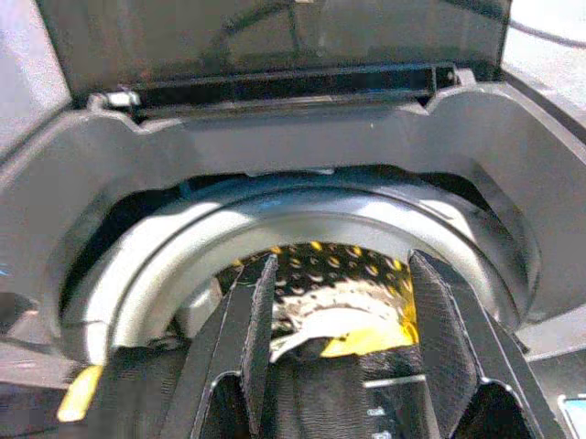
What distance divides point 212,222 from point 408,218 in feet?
0.806

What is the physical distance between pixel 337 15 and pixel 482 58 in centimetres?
14.8

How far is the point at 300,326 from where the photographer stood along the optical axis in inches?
28.68

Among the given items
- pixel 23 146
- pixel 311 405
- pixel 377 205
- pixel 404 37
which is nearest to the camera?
pixel 311 405

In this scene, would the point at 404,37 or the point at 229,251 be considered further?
the point at 229,251

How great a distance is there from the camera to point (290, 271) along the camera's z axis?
2.179 ft

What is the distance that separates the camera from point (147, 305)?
16.20 inches

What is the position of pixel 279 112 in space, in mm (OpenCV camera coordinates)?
(-15, -106, 376)

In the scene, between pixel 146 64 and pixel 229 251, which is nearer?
pixel 146 64

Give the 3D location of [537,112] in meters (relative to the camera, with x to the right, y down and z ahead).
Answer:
(0.204, -0.088, 0.306)

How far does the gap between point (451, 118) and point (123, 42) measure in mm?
331

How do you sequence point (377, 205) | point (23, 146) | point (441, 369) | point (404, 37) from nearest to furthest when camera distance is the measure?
point (441, 369)
point (23, 146)
point (404, 37)
point (377, 205)

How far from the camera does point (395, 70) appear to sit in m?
0.365

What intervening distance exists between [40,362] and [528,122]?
0.372 m

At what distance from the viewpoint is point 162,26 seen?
0.357 metres

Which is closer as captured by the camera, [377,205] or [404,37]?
[404,37]

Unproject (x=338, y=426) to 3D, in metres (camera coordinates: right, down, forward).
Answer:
(0.014, 0.068, 0.120)

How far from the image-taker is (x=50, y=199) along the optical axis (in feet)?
1.015

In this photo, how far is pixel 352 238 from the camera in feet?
1.718

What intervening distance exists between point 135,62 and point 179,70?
0.146 ft

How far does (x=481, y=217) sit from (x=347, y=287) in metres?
0.325

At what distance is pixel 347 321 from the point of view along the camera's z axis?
716 millimetres

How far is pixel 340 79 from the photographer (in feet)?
1.214
